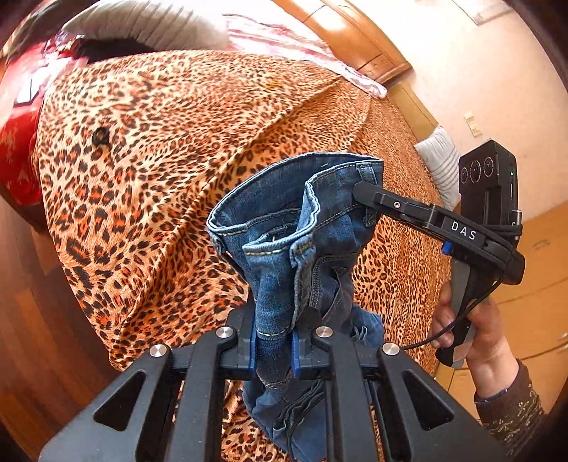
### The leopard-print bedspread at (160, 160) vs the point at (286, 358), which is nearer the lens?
point at (286, 358)

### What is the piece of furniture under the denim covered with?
A leopard-print cover is on the bed beneath the denim.

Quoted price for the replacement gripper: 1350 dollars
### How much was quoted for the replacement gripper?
The quoted price was 1350 dollars.

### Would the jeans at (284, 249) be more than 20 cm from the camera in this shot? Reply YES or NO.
NO.

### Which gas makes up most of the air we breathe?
Nitrogen makes up most of the air we breathe.

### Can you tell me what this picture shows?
A gripper holds a pair of blue jeans over a bed with a leopard-print cover, while a hand at the right holds another black gripper device that also grasps the denim.

